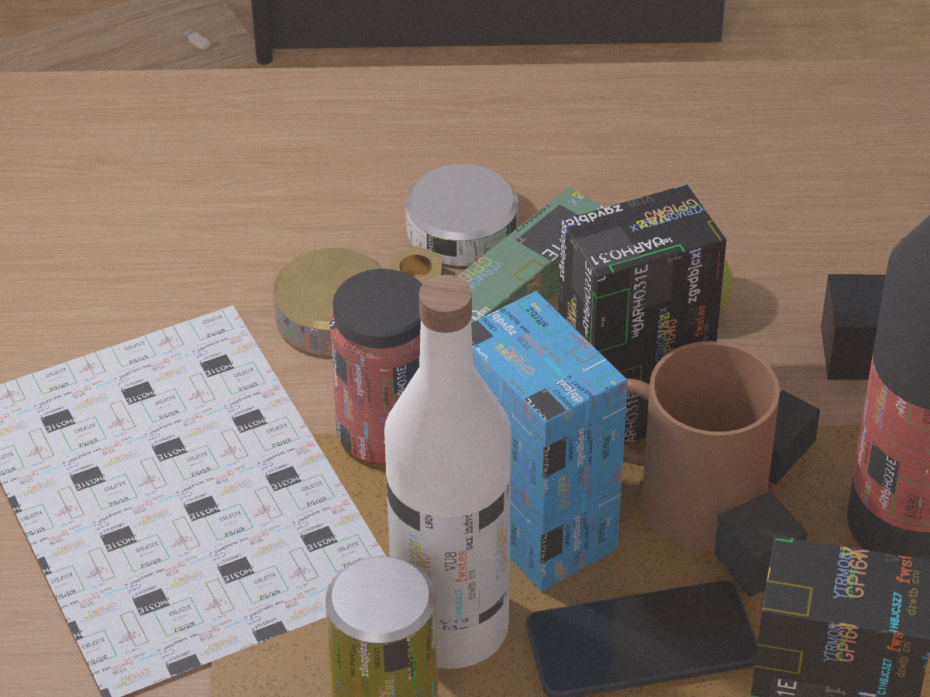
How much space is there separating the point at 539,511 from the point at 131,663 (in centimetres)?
28.1

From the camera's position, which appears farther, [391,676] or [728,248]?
[728,248]

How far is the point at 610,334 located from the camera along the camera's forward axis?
5.311 ft

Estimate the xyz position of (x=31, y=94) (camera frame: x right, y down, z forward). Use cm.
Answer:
(-35.2, -20.6, 198.0)

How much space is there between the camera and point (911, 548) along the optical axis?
5.282 feet

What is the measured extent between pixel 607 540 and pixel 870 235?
383 mm

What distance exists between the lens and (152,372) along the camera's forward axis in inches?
69.16

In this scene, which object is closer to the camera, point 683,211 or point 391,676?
point 391,676

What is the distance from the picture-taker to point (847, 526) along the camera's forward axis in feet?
5.422

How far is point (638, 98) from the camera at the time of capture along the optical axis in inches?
77.66

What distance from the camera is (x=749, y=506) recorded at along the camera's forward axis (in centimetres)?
161.0

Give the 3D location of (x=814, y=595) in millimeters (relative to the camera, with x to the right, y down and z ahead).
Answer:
(200, 142, 1397)

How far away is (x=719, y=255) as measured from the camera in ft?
5.274

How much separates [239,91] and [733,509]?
606mm

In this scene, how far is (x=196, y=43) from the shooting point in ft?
10.276

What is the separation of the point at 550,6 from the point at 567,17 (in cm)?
2.8

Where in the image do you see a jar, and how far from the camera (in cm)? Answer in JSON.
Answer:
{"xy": [373, 355], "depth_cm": 161.3}

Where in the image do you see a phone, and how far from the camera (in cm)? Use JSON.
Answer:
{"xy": [641, 640], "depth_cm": 157.6}

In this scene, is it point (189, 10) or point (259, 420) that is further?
point (189, 10)
